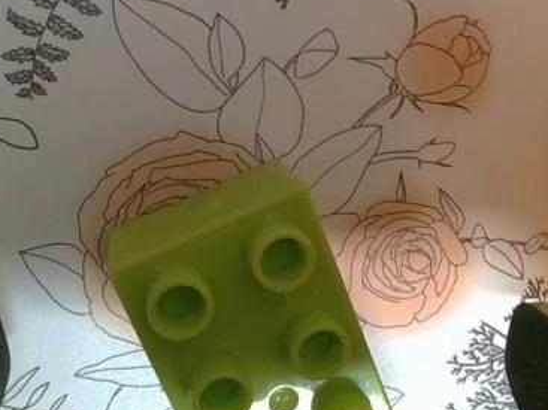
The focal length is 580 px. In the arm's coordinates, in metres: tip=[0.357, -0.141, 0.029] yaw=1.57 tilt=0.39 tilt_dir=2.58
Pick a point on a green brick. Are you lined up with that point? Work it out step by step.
Green brick: pixel (260, 357)
Going straight down, the gripper lands at: (255, 332)
Offset right in the picture ≈ 0.000 m
Offset up in the picture ≈ -0.001 m
Picture right, in the arm's axes = (cos(yaw), sin(yaw)) = (cos(1.57), sin(1.57)) = (0.001, 1.000)
Picture up, in the arm's axes = (-sin(yaw), cos(yaw)) = (-1.000, 0.001)
Move = offset right × picture right + offset up × picture up = 0.000 × (0.001, 1.000) + (-0.001) × (-1.000, 0.001) = (0.001, 0.000) m
Goal = tip + move = (0.357, -0.141) + (0.001, 0.000) = (0.358, -0.141) m
Length of the move = √(0.001² + 0.000²) = 0.001 m
Lined up (within 0.02 m)? 0.001 < 0.02, so yes
